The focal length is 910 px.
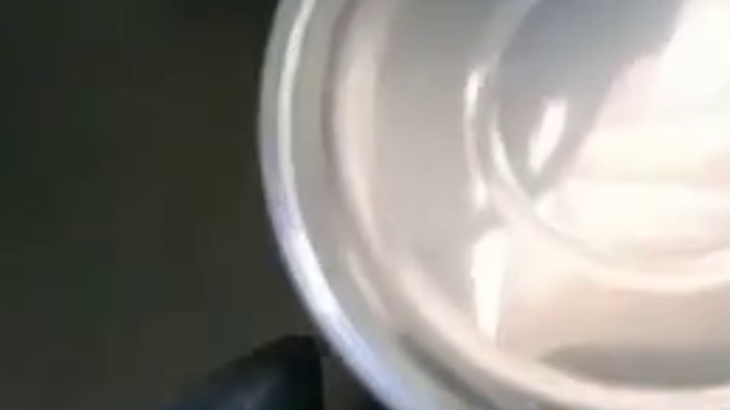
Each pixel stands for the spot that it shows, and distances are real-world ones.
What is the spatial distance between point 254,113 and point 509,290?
0.203 feet

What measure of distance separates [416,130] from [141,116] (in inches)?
2.42

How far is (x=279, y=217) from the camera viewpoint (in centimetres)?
9.4

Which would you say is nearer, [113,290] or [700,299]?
[700,299]

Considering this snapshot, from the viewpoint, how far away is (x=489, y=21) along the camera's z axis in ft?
0.32

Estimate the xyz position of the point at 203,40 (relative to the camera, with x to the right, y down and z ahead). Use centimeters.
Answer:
(-2.3, -2.5, 14.5)

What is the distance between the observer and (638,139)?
0.297 ft

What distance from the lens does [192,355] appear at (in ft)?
0.43

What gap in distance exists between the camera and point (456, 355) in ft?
0.29

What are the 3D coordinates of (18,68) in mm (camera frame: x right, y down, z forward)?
(-51, -21, 152)

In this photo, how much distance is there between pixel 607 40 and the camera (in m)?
0.09

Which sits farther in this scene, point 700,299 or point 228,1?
point 228,1

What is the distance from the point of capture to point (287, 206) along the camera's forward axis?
0.308 feet

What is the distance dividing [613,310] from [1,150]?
0.331 feet

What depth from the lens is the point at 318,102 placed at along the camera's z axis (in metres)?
0.10

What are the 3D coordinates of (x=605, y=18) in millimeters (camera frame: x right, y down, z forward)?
(25, -20, 94)

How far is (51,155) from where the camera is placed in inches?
5.77

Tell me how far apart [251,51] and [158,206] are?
1.04 inches

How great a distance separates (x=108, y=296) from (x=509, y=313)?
0.07 m
